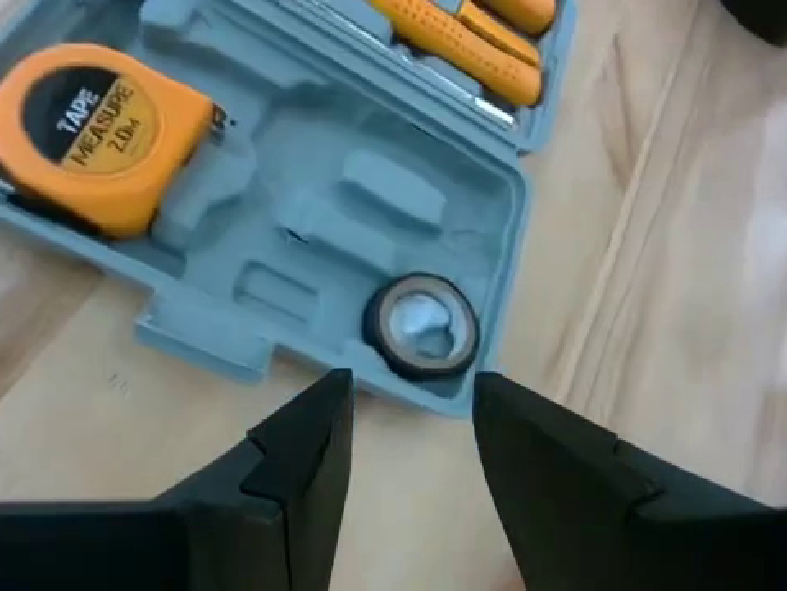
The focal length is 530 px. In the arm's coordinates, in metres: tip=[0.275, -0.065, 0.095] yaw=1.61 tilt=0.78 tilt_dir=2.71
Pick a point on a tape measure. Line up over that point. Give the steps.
Tape measure: at (99, 125)
Where the gripper would land: (293, 432)
Error right in the picture ~ -0.078 m
Error up in the picture ~ 0.093 m
Picture right, in the arm's axes = (cos(yaw), sin(yaw)) = (cos(1.61), sin(1.61)) = (-0.039, 0.999)
Picture up, in the arm's axes = (-sin(yaw), cos(yaw)) = (-0.999, -0.039)
Move = error right * picture right + error up * picture up = -0.078 * (-0.039, 0.999) + 0.093 * (-0.999, -0.039) = (-0.090, -0.082) m
Target = tip + move = (0.275, -0.065) + (-0.090, -0.082) = (0.185, -0.147) m
Distance to move = sqrt((-0.090)**2 + (-0.082)**2) = 0.122 m
Lined up already (within 0.02 m)? 0.122 >= 0.02, so no
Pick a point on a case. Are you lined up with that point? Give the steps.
Case: at (354, 187)
Where the gripper would land: (293, 432)
Error right in the picture ~ 0.017 m
Error up in the picture ~ 0.099 m
Picture right, in the arm's axes = (cos(yaw), sin(yaw)) = (cos(1.61), sin(1.61)) = (-0.039, 0.999)
Picture up, in the arm's axes = (-sin(yaw), cos(yaw)) = (-0.999, -0.039)
Move = error right * picture right + error up * picture up = 0.017 * (-0.039, 0.999) + 0.099 * (-0.999, -0.039) = (-0.100, 0.013) m
Target = tip + move = (0.275, -0.065) + (-0.100, 0.013) = (0.175, -0.052) m
Distance to move = sqrt((-0.100)**2 + 0.013**2) = 0.101 m
Lined up (within 0.02 m)? 0.101 >= 0.02, so no
